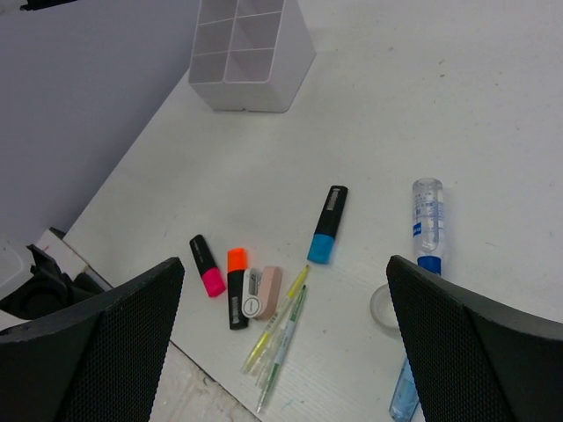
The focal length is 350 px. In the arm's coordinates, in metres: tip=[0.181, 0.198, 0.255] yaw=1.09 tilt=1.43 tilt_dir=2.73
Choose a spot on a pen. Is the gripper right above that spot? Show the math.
Pen: at (276, 318)
Where the gripper would land: (396, 350)
Gap right in the picture ≈ -0.130 m
Gap up in the picture ≈ 0.043 m
Picture right, in the arm's axes = (cos(yaw), sin(yaw)) = (cos(1.09), sin(1.09)) = (0.462, 0.887)
Picture up, in the arm's axes = (-sin(yaw), cos(yaw)) = (-0.887, 0.462)
Move = gap right · picture right + gap up · picture up = -0.130 · (0.462, 0.887) + 0.043 · (-0.887, 0.462) = (-0.098, -0.095) m
Target = tip + move = (0.181, 0.198) + (-0.098, -0.095) = (0.083, 0.103) m
Length of the move = √((-0.098)² + (-0.095)²) = 0.136 m
Lined up (within 0.02 m)? 0.136 ≥ 0.02, so no
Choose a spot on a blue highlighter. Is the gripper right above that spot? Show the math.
Blue highlighter: at (329, 220)
Where the gripper would land: (396, 350)
Gap right in the picture ≈ -0.055 m
Gap up in the picture ≈ 0.154 m
Picture right, in the arm's axes = (cos(yaw), sin(yaw)) = (cos(1.09), sin(1.09)) = (0.462, 0.887)
Picture up, in the arm's axes = (-sin(yaw), cos(yaw)) = (-0.887, 0.462)
Move = gap right · picture right + gap up · picture up = -0.055 · (0.462, 0.887) + 0.154 · (-0.887, 0.462) = (-0.162, 0.022) m
Target = tip + move = (0.181, 0.198) + (-0.162, 0.022) = (0.019, 0.220) m
Length of the move = √((-0.162)² + 0.022²) = 0.163 m
Lined up (within 0.02 m)? 0.163 ≥ 0.02, so no
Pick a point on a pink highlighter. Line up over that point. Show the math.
Pink highlighter: at (212, 277)
Where the gripper would land: (396, 350)
Gap right in the picture ≈ -0.223 m
Gap up in the picture ≈ 0.105 m
Picture right, in the arm's axes = (cos(yaw), sin(yaw)) = (cos(1.09), sin(1.09)) = (0.462, 0.887)
Picture up, in the arm's axes = (-sin(yaw), cos(yaw)) = (-0.887, 0.462)
Move = gap right · picture right + gap up · picture up = -0.223 · (0.462, 0.887) + 0.105 · (-0.887, 0.462) = (-0.196, -0.149) m
Target = tip + move = (0.181, 0.198) + (-0.196, -0.149) = (-0.015, 0.049) m
Length of the move = √((-0.196)² + (-0.149)²) = 0.246 m
Lined up before moving (within 0.02 m)? 0.246 ≥ 0.02, so no
